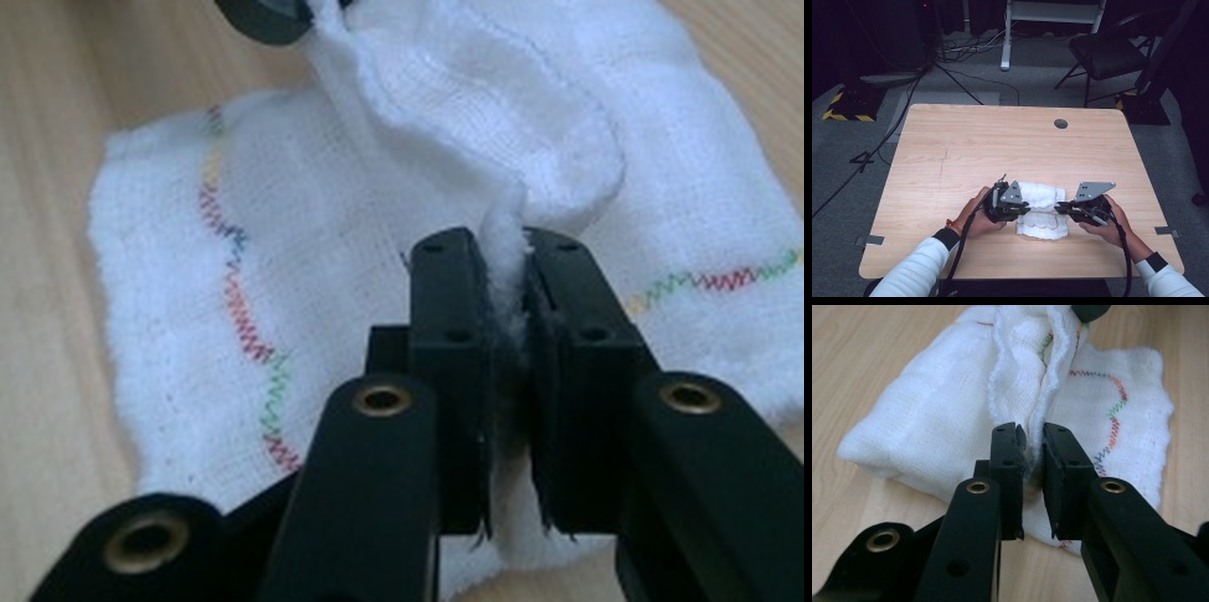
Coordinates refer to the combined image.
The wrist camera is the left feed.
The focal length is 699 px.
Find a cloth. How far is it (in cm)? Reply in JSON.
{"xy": [465, 62], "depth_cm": 12.9}
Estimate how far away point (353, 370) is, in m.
0.146
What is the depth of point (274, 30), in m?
0.141
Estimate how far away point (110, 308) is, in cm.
16.1
